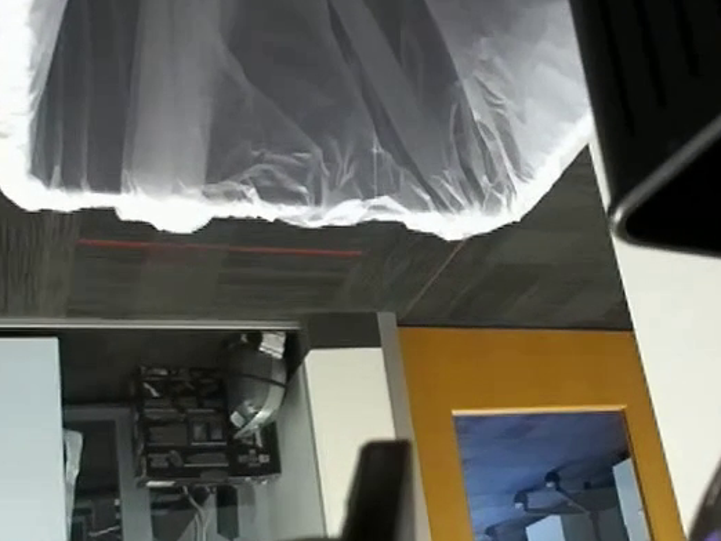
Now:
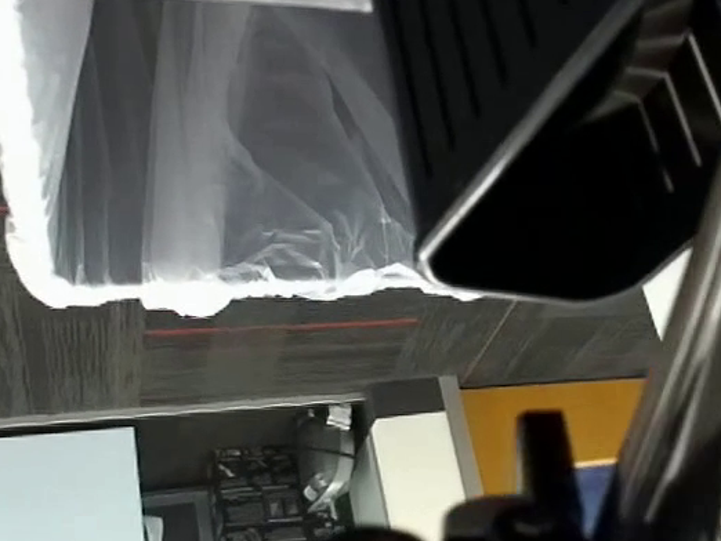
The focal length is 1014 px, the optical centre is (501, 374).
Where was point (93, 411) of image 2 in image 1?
[16, 318]
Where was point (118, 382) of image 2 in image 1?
[44, 290]
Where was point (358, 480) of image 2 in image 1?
[287, 410]
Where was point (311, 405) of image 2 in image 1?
[244, 329]
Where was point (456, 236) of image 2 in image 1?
moved
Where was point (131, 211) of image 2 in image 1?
[113, 115]
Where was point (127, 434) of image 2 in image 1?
[51, 344]
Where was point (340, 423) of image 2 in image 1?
[273, 350]
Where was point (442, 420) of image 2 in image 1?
[377, 356]
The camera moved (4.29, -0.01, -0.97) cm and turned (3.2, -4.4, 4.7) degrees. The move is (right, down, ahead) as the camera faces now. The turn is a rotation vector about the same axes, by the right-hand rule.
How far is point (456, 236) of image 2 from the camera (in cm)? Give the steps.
Same point in image 1: it moved, so can't triangulate
Estimated depth ≈ 22.4 cm
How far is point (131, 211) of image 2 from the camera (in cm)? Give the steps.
Same point in image 1: (113, 115)
Lens distortion: small
With the camera's turn undone = (113, 115) rotated by (-3.2, 4.4, -4.7) degrees = (187, 209)
Disparity in x = 187 − 131 = 56 px
Pixels from centre = 187 − 501 = -314 px
Depth = (focal length × move right − pixels from centre × move ahead) / disparity = (1014 × 4.29 − (-314) × (-0.97)) / 56 = (4350.06 − 304.58) / 56 = 4045.48 / 56 = 72.2 cm
